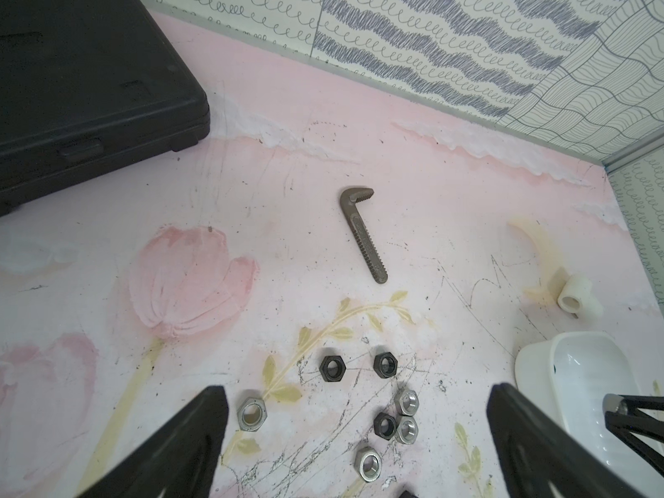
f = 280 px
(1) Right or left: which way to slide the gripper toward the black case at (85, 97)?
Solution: left
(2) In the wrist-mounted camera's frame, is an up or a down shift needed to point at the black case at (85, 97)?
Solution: up
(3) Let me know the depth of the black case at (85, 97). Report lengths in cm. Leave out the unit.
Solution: 26.1
